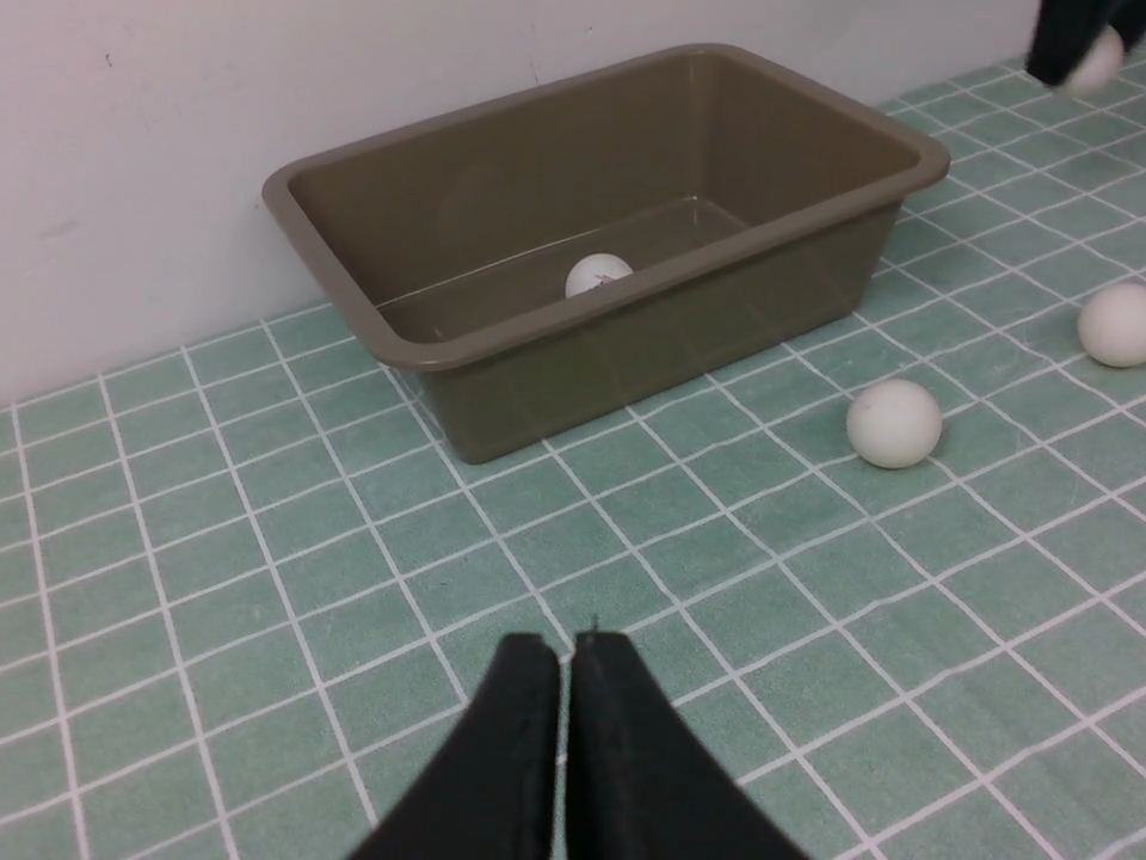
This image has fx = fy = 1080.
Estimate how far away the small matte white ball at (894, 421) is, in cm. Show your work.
Actual span ≈ 4.0 cm
Edges: (894, 380), (894, 468)
Span in pixels = 468 − 380 = 88 px
Distance from the camera = focal length × actual span ÷ span in pixels = 1080 × 4.0 ÷ 88 = 49.1 cm
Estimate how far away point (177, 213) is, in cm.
60.7
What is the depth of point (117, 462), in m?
0.565
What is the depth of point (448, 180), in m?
0.635
